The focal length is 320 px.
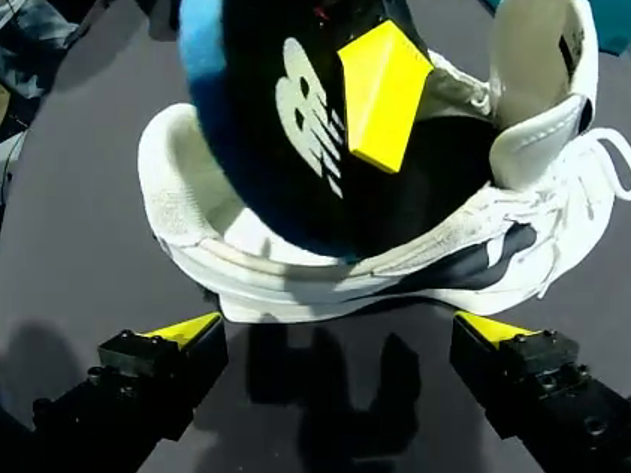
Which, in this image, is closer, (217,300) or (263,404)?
(263,404)

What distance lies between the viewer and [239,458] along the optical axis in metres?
0.16

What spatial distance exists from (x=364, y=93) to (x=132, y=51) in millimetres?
346

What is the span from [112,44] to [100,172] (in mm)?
210

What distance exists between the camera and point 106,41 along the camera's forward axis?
0.29 meters

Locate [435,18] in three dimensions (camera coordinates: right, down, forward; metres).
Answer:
(0.136, -0.249, 0.284)

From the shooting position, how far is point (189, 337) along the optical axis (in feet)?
0.30

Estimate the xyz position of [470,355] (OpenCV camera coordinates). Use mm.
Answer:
(55, 45, 101)

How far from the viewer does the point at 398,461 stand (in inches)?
6.10

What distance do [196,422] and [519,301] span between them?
0.22 metres

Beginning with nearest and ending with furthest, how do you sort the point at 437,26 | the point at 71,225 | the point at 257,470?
the point at 257,470, the point at 71,225, the point at 437,26

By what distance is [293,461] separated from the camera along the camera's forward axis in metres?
0.16

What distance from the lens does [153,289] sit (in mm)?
193

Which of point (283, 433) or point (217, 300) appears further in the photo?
point (217, 300)

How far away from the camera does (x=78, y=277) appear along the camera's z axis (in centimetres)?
19.5

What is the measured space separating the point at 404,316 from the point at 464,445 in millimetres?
100

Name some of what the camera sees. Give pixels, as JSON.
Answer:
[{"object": "insole", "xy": [260, 86]}, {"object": "shoe", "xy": [347, 273]}]

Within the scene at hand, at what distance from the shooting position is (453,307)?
18.5 cm
